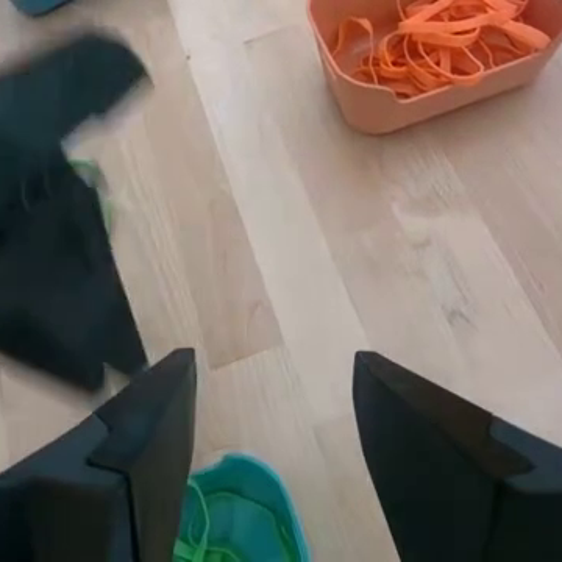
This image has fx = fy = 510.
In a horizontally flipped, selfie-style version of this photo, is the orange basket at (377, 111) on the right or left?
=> Left.
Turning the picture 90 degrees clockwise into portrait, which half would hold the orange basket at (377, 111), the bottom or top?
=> Bottom.
